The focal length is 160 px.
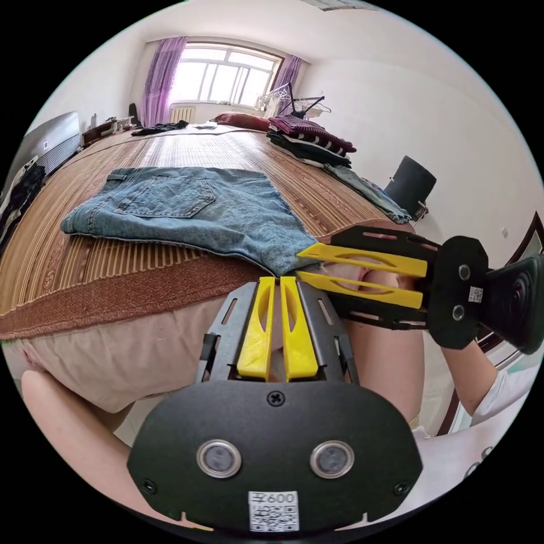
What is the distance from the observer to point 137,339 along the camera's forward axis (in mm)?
204

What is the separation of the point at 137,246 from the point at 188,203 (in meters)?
0.17

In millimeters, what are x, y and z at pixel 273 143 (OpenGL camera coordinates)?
(-15, 1070, -1020)

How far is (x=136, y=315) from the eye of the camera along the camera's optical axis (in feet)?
0.69

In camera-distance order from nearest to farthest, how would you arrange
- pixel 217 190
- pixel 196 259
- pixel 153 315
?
1. pixel 153 315
2. pixel 196 259
3. pixel 217 190

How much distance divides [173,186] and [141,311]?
1.287 ft

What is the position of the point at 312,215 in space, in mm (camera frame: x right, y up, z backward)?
(129, 211, -522)

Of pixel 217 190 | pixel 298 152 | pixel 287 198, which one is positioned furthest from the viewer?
pixel 298 152

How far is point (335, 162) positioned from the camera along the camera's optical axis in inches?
41.14

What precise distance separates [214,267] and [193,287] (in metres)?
0.06

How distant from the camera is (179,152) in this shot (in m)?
0.68

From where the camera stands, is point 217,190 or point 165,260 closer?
point 165,260

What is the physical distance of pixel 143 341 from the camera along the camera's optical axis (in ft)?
0.69

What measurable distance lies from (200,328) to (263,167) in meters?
0.79

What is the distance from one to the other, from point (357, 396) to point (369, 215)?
0.70 metres

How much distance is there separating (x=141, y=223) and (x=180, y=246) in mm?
109

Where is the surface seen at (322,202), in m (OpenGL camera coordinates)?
(0.180, 0.281, -0.555)

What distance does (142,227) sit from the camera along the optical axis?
0.869 ft

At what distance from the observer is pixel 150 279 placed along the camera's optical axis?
0.26 metres

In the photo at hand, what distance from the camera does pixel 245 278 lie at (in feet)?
1.02

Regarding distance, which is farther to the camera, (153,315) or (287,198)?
(287,198)

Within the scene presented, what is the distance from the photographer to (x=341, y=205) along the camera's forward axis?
0.56m
